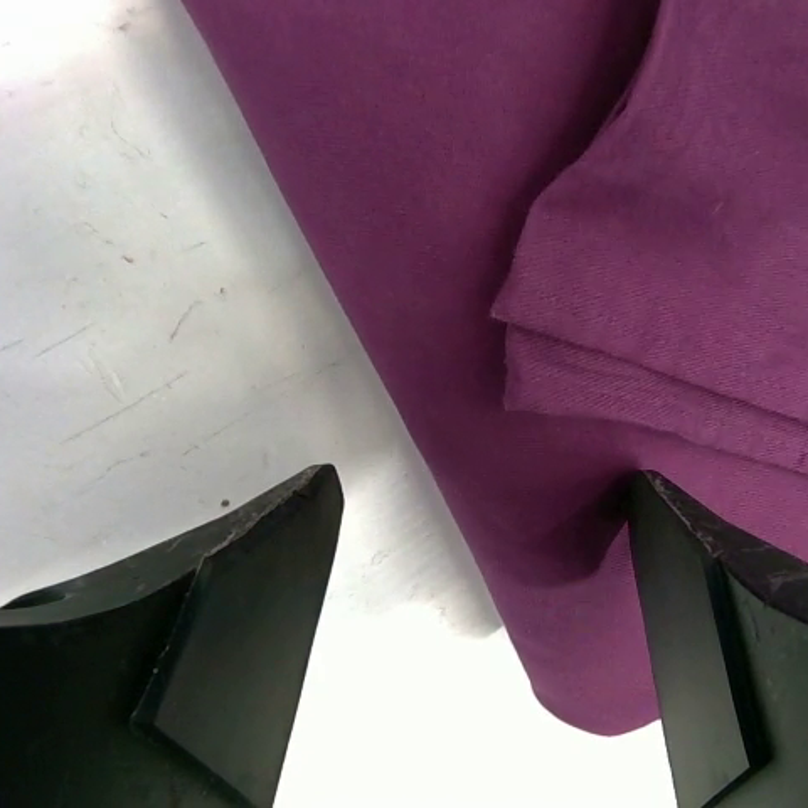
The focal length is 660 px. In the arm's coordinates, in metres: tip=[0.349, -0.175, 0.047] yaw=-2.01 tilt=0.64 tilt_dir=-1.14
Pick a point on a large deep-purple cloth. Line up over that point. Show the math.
Large deep-purple cloth: at (724, 244)
Spot straight below the gripper: (480, 484)
Offset right in the picture: about 0.045 m
Offset up in the picture: about 0.053 m
Picture right, in the arm's axes = (cos(yaw), sin(yaw)) = (cos(-2.01), sin(-2.01)) = (-0.425, -0.905)
Picture up, in the arm's axes = (-sin(yaw), cos(yaw)) = (0.905, -0.425)
Move = offset right * picture right + offset up * picture up = 0.045 * (-0.425, -0.905) + 0.053 * (0.905, -0.425) = (0.029, -0.063) m
New position = tip + move = (0.349, -0.175) + (0.029, -0.063) = (0.378, -0.238) m
Distance to move = sqrt(0.029^2 + (-0.063)^2) = 0.069 m
Lined up before the move (within 0.02 m)? 0.069 >= 0.02, so no
